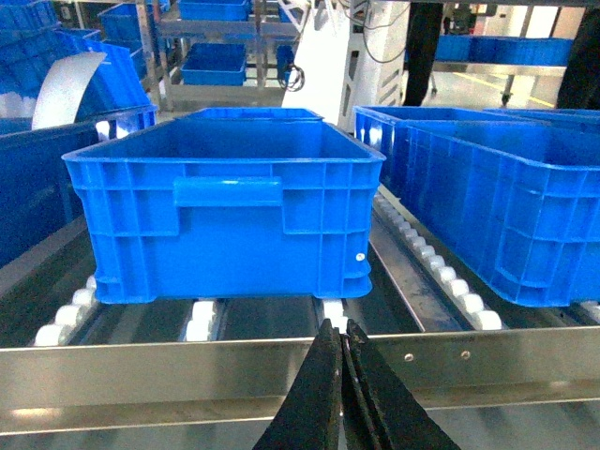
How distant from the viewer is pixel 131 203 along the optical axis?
1.213 ft

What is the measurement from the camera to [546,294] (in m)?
0.42

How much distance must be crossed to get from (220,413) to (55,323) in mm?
208

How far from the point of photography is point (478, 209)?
0.49 metres

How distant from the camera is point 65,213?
612mm

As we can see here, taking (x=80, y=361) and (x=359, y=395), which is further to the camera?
(x=80, y=361)

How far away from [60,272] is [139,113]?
573mm

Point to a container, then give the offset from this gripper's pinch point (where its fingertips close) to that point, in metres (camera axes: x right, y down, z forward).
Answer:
[230,211], offset (-0.087, -0.046, 0.280)

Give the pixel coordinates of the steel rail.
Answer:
[188, 370]

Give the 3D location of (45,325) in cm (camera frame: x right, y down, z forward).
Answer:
(-27.3, 9.5, 39.3)

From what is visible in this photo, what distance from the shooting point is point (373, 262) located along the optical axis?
515 millimetres

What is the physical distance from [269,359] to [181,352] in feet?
0.26

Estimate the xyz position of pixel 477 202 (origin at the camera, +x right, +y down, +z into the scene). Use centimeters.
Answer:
(22.1, -4.3, 49.5)

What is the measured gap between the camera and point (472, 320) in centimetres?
43.3

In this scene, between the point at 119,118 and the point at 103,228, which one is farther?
the point at 119,118

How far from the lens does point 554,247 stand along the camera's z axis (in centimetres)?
40.2

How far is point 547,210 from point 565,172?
0.04m

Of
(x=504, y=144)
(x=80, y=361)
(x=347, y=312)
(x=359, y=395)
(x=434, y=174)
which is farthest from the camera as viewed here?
(x=504, y=144)

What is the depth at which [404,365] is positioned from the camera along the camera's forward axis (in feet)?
1.19
